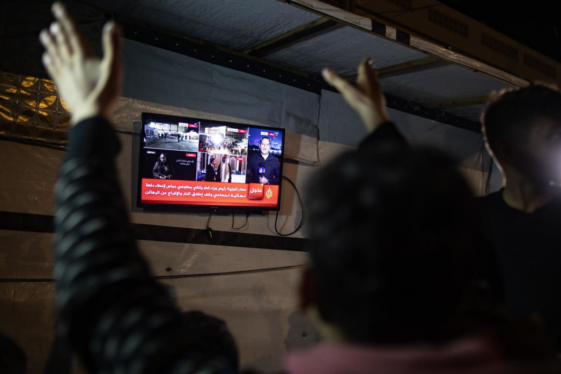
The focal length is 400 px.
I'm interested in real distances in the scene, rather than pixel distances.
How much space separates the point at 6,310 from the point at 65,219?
272 centimetres

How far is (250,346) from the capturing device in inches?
149

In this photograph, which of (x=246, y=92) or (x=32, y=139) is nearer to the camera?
(x=32, y=139)

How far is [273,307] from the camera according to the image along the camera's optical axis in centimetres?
398

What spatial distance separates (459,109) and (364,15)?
7.70 feet

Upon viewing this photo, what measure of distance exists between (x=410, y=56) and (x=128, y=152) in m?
2.47

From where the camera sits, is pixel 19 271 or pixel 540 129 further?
pixel 19 271

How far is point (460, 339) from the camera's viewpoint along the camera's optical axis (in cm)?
51

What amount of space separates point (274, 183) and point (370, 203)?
3.25m

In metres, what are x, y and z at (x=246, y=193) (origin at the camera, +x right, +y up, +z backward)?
(-0.30, -0.06, -3.63)

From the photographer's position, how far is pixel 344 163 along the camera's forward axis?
57 centimetres

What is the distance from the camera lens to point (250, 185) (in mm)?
3626

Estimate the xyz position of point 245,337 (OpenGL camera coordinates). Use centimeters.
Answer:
(-32, -141, -377)

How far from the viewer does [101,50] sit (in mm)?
3092

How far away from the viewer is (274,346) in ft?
12.9

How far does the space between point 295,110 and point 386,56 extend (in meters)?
1.05

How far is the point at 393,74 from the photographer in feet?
12.9

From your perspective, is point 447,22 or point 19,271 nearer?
point 19,271

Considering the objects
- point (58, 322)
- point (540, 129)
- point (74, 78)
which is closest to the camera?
point (58, 322)

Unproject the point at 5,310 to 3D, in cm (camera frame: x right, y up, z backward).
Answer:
(-189, -85, -278)

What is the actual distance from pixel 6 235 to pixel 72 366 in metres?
1.05

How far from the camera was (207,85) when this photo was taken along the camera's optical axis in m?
3.62

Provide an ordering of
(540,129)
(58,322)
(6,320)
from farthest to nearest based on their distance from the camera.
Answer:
(6,320)
(540,129)
(58,322)
